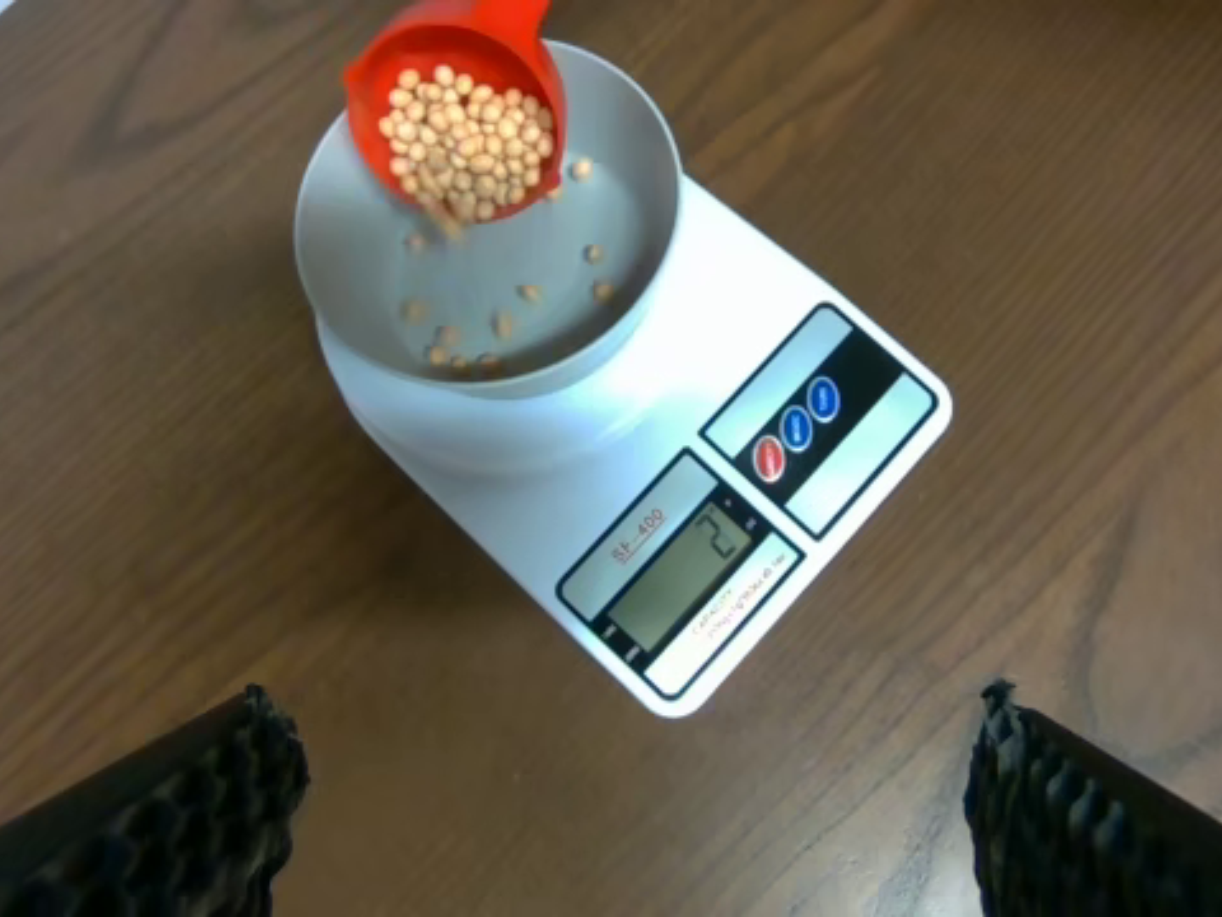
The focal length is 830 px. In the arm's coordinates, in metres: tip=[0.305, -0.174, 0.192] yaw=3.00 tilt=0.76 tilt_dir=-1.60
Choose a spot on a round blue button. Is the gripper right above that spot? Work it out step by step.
Round blue button: at (823, 390)
Going straight down, the gripper lands at: (697, 724)
Gap right in the picture ~ 0.047 m
Gap up in the picture ~ 0.113 m
Picture right, in the arm's axes = (cos(yaw), sin(yaw)) = (cos(3.00), sin(3.00)) = (-0.990, 0.141)
Picture up, in the arm's axes = (-sin(yaw), cos(yaw)) = (-0.141, -0.990)
Move = gap right * picture right + gap up * picture up = 0.047 * (-0.990, 0.141) + 0.113 * (-0.141, -0.990) = (-0.062, -0.105) m
Goal = tip + move = (0.305, -0.174) + (-0.062, -0.105) = (0.243, -0.279) m
Length of the move = sqrt((-0.062)**2 + (-0.105)**2) = 0.122 m
Lined up (within 0.02 m)? 0.122 >= 0.02, so no
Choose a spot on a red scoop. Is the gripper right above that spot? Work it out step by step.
Red scoop: at (507, 59)
Going straight down, the gripper lands at: (697, 724)
Gap right in the picture ~ -0.045 m
Gap up in the picture ~ 0.174 m
Picture right, in the arm's axes = (cos(yaw), sin(yaw)) = (cos(3.00), sin(3.00)) = (-0.990, 0.141)
Picture up, in the arm's axes = (-sin(yaw), cos(yaw)) = (-0.141, -0.990)
Move = gap right * picture right + gap up * picture up = -0.045 * (-0.990, 0.141) + 0.174 * (-0.141, -0.990) = (0.020, -0.179) m
Goal = tip + move = (0.305, -0.174) + (0.020, -0.179) = (0.325, -0.353) m
Length of the move = sqrt(0.020**2 + (-0.179)**2) = 0.180 m
Lined up (within 0.02 m)? 0.180 >= 0.02, so no
